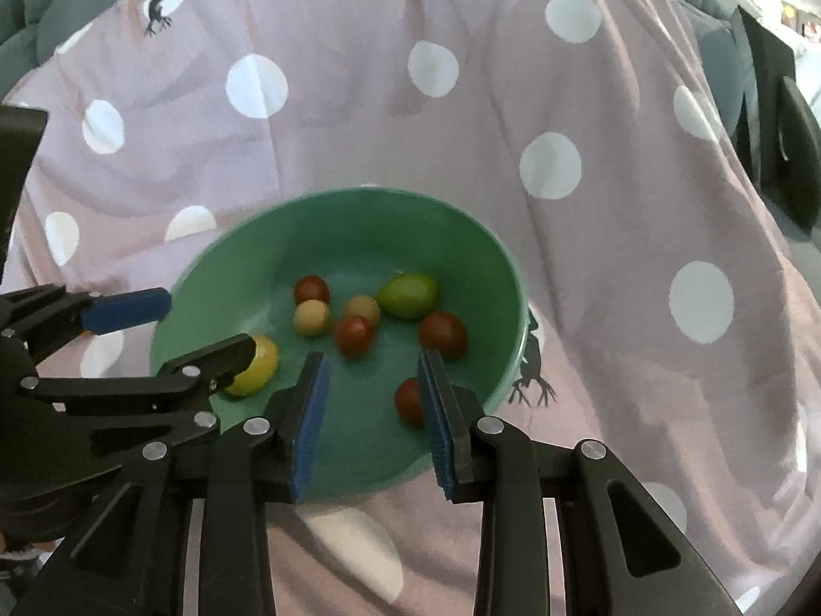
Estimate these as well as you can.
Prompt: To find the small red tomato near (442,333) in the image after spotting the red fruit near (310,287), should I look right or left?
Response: right

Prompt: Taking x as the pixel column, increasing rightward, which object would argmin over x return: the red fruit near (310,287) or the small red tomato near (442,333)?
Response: the red fruit

